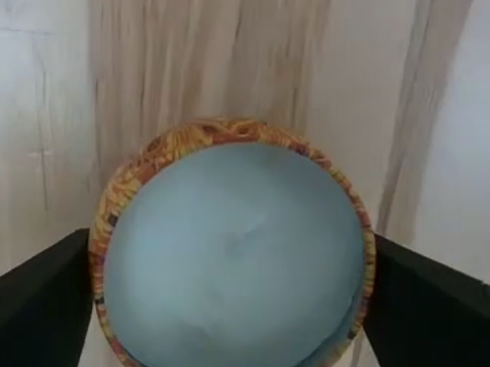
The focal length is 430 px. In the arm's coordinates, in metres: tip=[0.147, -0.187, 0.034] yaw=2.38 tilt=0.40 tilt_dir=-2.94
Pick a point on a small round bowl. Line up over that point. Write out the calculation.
Small round bowl: pixel (231, 264)
Spot straight below the gripper: (224, 255)
Gap right in the image ≈ -0.004 m
Gap up in the image ≈ 0.002 m
Image right, in the arm's axes = (cos(yaw), sin(yaw)) = (cos(2.38), sin(2.38)) = (-0.724, 0.690)
Image up, in the arm's axes = (-sin(yaw), cos(yaw)) = (-0.690, -0.724)
Move = gap right · image right + gap up · image up = -0.004 · (-0.724, 0.690) + 0.002 · (-0.690, -0.724) = (0.002, -0.004) m
Goal = tip + move = (0.147, -0.187) + (0.002, -0.004) = (0.149, -0.191) m
Distance to move = √(0.002² + (-0.004)²) = 0.004 m
Lined up before the move (within 0.02 m)? 0.004 < 0.02, so yes
